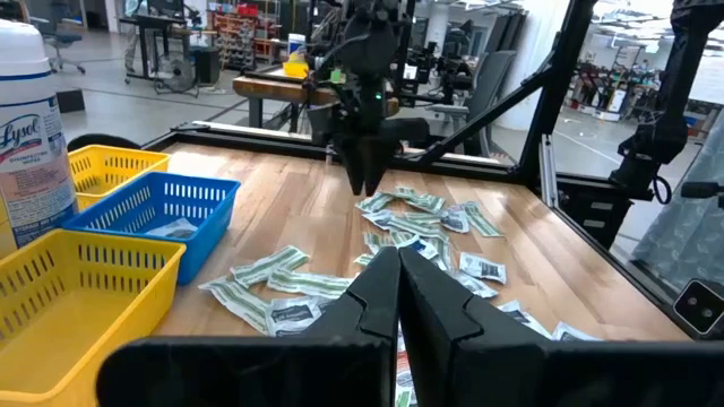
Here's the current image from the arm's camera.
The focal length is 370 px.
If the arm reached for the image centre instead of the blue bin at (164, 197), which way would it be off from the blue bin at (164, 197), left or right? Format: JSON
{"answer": "right"}

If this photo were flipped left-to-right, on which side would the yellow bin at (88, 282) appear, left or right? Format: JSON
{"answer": "right"}

